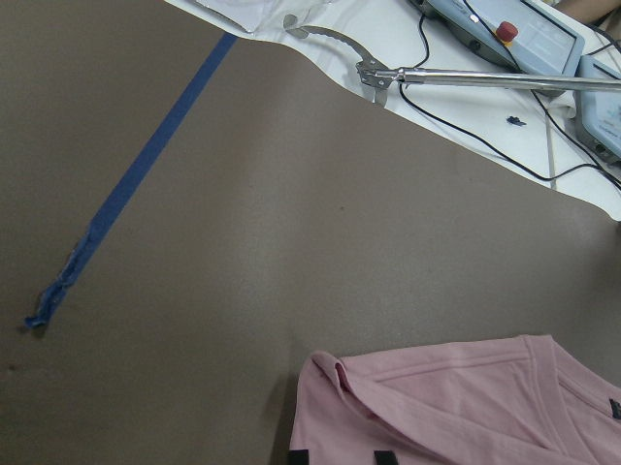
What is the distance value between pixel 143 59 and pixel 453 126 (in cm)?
39.7

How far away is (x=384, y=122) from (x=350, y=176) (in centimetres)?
7.2

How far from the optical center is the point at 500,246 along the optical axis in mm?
330

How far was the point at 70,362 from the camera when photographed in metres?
0.196

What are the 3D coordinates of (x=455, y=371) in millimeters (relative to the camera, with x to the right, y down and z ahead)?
(84, 80, 263)

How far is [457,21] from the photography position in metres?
0.660

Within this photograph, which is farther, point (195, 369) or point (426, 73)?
point (426, 73)

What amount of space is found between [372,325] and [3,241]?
19.3cm

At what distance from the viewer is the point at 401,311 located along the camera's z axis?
27.1 centimetres

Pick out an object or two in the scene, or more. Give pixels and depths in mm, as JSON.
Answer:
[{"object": "white desk", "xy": [448, 56], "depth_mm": 652}]

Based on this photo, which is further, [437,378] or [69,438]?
[437,378]

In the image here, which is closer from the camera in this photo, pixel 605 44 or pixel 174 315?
pixel 174 315

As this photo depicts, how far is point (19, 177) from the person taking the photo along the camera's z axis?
230 millimetres

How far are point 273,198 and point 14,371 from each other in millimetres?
159

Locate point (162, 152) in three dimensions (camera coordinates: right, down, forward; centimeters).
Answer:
(-8.8, -4.9, 26.9)

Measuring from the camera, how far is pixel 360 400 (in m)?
0.229

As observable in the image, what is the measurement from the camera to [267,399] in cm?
21.8

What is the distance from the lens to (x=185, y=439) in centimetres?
19.7
